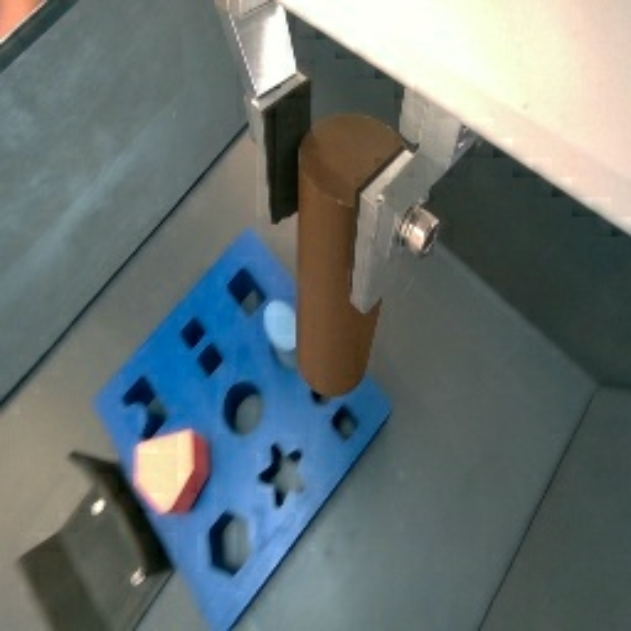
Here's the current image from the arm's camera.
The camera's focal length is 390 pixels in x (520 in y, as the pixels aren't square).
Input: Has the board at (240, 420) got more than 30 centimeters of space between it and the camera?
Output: yep
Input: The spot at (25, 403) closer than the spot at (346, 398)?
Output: nope
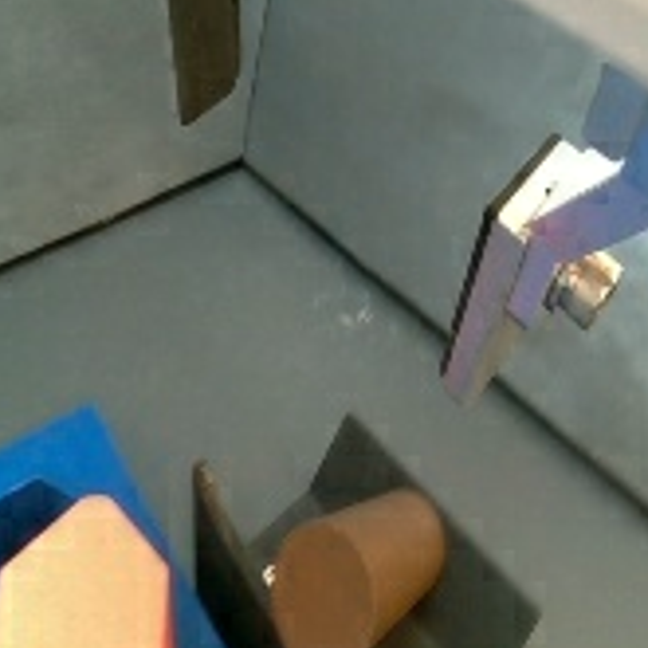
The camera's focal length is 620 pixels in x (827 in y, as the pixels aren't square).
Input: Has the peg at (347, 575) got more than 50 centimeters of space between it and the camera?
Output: nope
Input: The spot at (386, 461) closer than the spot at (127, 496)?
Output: nope
